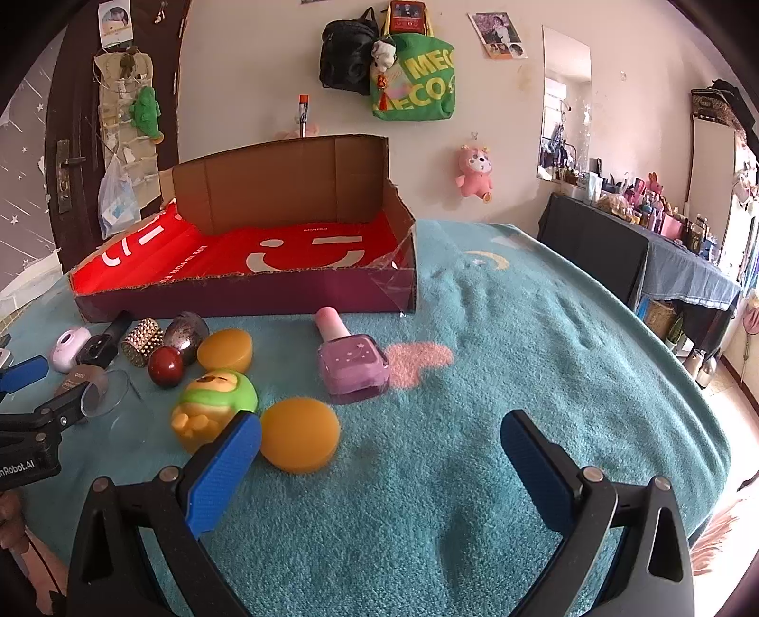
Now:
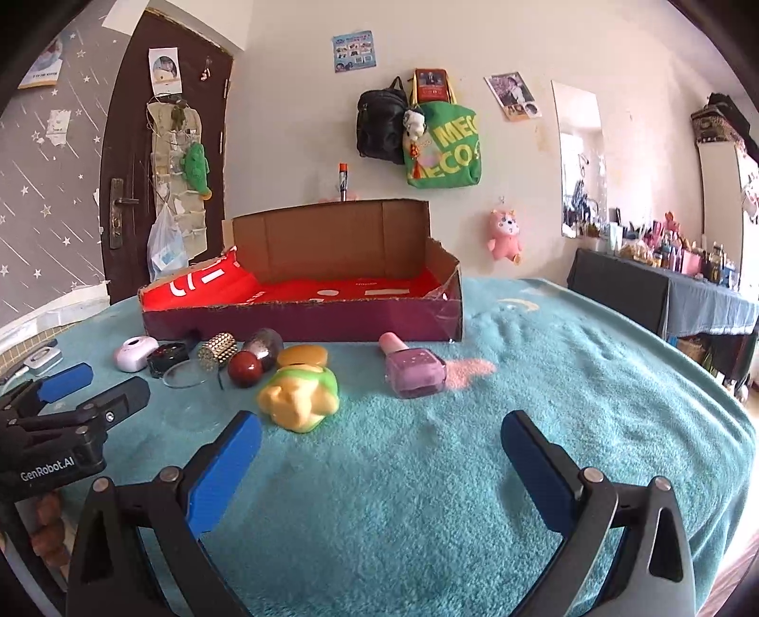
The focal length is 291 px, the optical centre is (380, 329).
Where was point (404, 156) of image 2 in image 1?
[371, 87]
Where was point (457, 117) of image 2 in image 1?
[432, 50]
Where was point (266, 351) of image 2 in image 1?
[188, 341]
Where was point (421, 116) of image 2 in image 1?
[392, 47]
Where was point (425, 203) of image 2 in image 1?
[384, 139]
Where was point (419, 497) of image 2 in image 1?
[347, 550]
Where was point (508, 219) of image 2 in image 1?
[480, 157]
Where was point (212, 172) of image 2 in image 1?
[164, 115]
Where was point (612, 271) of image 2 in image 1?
[588, 222]
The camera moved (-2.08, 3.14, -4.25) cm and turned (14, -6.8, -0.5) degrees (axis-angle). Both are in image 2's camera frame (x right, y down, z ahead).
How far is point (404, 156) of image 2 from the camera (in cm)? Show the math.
Same point in image 1: (371, 87)
Lens distortion: too large to triangulate
Depth by eye ≈ 104.2 cm
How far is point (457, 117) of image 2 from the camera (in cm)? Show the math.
Same point in image 1: (432, 50)
Lens distortion: too large to triangulate
Depth by eye ≈ 92.7 cm
